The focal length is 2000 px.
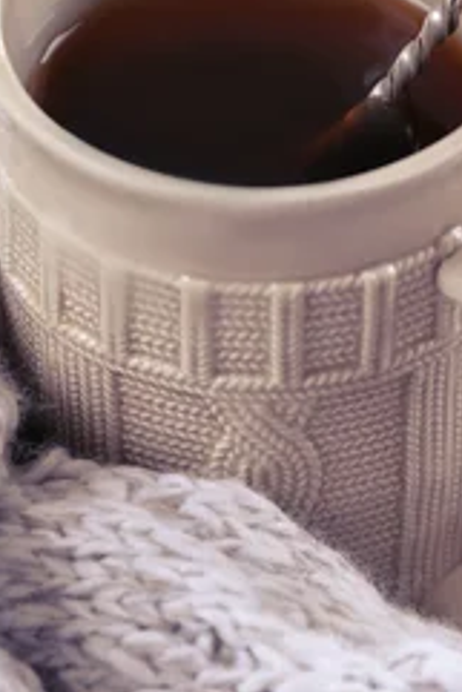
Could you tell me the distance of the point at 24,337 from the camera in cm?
46

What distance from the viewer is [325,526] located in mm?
470

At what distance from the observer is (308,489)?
46 centimetres

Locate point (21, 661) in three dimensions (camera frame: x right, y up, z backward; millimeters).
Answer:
(-46, -69, -440)

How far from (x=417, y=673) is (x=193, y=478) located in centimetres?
7

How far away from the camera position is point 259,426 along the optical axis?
1.44 feet

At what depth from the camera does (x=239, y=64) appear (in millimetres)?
488

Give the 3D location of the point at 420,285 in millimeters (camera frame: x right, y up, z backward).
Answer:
(40, 13, -421)

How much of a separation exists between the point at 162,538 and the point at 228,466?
0.02 m

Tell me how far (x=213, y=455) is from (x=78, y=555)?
1.5 inches

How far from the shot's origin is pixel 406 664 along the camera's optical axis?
1.42 feet

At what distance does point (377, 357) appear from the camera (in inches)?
16.9

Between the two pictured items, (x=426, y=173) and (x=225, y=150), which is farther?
(x=225, y=150)

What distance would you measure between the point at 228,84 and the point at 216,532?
0.11 metres

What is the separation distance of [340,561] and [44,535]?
7 centimetres

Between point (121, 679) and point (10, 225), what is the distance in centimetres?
10

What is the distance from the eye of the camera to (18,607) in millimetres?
438

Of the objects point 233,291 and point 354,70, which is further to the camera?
point 354,70

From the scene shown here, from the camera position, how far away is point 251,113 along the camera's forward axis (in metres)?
0.48

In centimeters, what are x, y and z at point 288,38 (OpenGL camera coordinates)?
(1, 8, -49)
